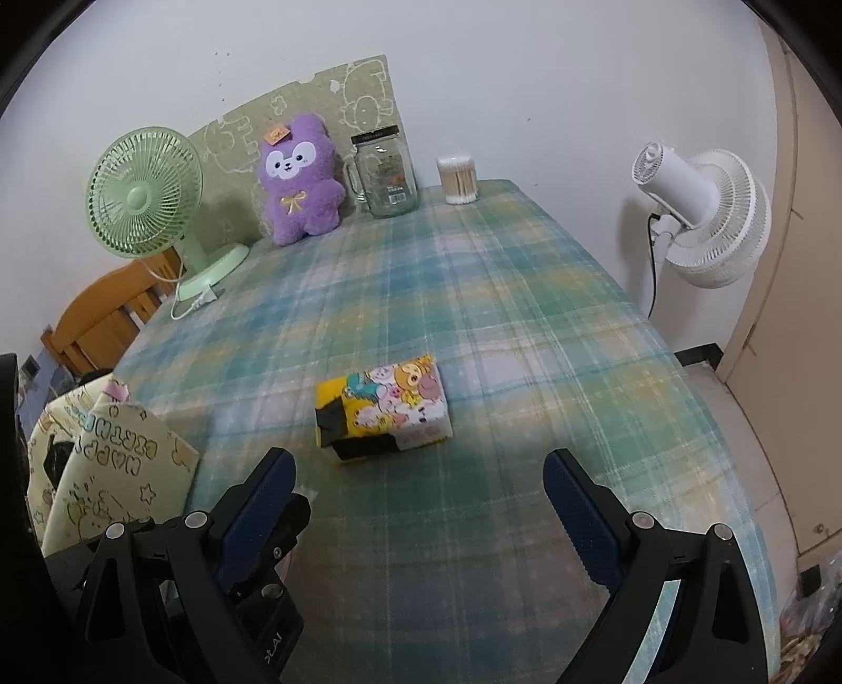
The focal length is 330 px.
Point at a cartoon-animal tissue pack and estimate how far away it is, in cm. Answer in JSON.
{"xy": [387, 409], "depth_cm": 17.3}
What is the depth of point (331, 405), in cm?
18.1
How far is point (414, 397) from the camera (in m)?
0.17
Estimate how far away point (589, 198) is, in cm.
53.9
